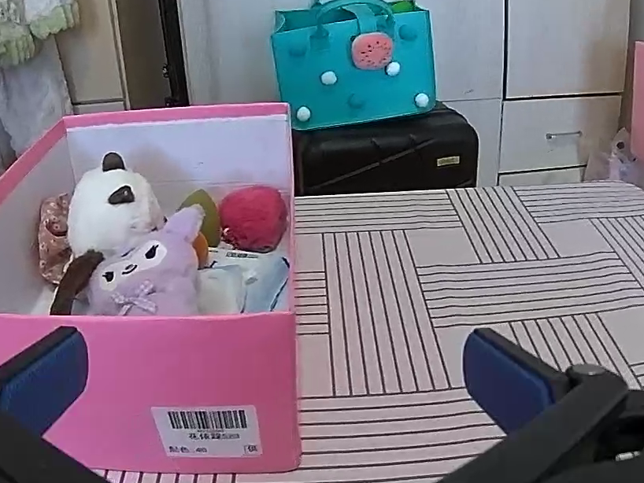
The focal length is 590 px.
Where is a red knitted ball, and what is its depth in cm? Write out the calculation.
Location: (255, 213)
Opposite edges: (220, 219), (287, 219)
Span in pixels = 287 - 220 = 67 px
True span ≈ 5.5 cm
Distance = focal length × true span / span in pixels = 590 × 5.5 / 67 = 48.4 cm
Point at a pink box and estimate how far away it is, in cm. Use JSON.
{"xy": [228, 359], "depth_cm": 24.3}
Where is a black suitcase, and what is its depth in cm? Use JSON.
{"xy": [412, 153], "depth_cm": 106.4}
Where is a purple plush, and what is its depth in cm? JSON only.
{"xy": [149, 281], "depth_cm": 34.5}
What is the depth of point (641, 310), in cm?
36.6
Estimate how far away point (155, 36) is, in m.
1.459
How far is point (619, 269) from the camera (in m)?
0.416
